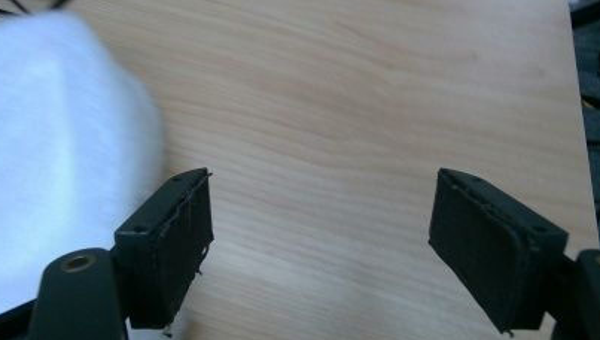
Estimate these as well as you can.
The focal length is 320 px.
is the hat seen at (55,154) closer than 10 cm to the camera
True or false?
False.
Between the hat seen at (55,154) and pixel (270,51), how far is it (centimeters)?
About 13.7 cm.
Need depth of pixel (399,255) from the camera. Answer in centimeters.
About 15.5 cm.
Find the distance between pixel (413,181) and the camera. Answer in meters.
About 0.174 m.
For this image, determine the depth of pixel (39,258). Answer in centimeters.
About 14.3 cm.
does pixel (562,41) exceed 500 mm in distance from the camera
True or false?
False.
